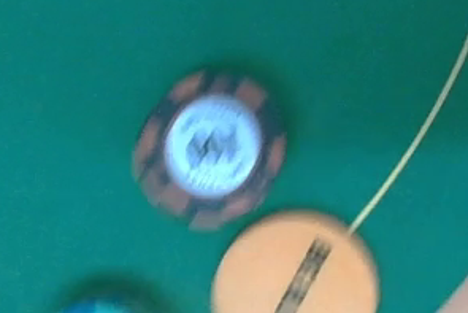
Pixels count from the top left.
Q1. Treating the picture as a map oriented with south at the top, which is further south: the brown chip at (210, 146) or the orange button disc? Return JSON.
A1. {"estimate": "the brown chip"}

Q2. A vertical partition drawn in the image halfway between the orange button disc and the brown chip at (210, 146) splits the picture in two. Which part holds the orange button disc: left or right? Return JSON.
A2. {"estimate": "right"}

Q3. Reading the image from its top edge downward, does the orange button disc come after the brown chip at (210, 146)? Return JSON.
A3. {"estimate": "yes"}

